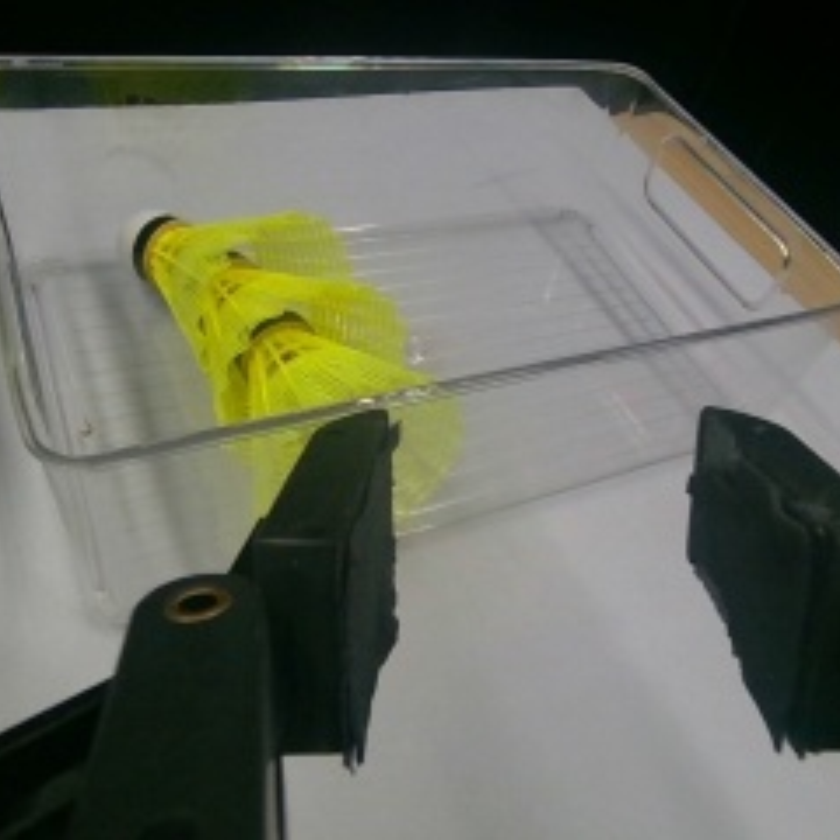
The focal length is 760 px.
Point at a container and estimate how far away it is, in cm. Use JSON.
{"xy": [621, 292], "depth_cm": 35.8}
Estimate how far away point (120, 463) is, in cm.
14.9
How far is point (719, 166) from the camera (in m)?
0.311
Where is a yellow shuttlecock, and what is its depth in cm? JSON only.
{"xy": [292, 327], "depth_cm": 21.8}
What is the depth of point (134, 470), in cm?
15.5
